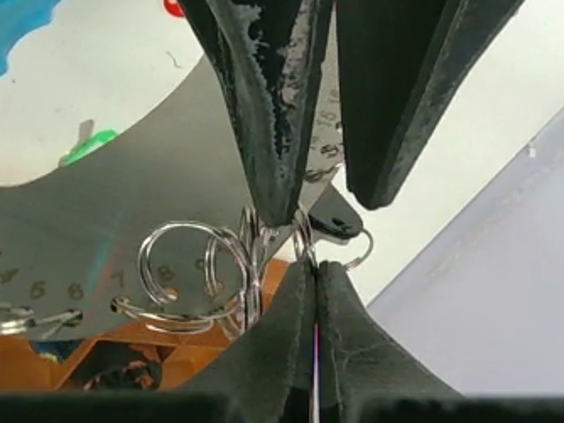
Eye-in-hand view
### Work out how far the surface at (286, 366) is from the camera's viewpoint. Give it in inches. Format: JSON
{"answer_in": 3.5}

### What is the distance between the camera and the surface at (463, 73)? Give it in inches. Format: JSON
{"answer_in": 3.7}

### Order the surface at (515, 391) and the surface at (152, 275) by distance to the camera: which is closest? Format: JSON
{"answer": "surface at (152, 275)"}

### Depth estimate for the surface at (141, 248), please. Give it in inches. Format: JSON
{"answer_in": 5.8}

### How much is the distance from the surface at (286, 366) to the surface at (152, 275)? Give it in inches. Format: JSON
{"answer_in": 2.5}

